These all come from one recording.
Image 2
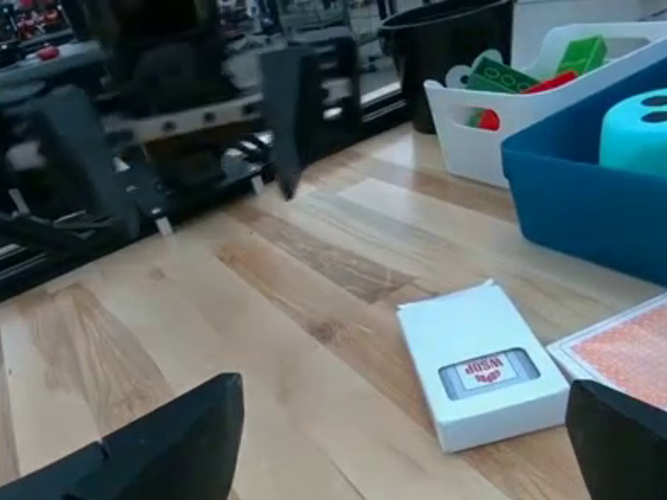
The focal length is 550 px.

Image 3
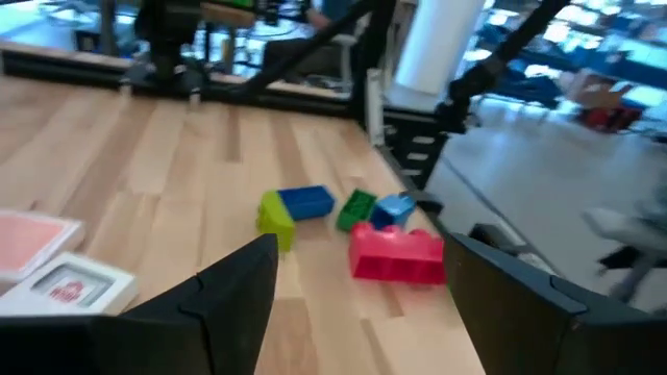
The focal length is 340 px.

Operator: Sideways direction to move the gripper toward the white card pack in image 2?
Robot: right
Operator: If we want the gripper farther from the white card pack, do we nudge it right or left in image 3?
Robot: right
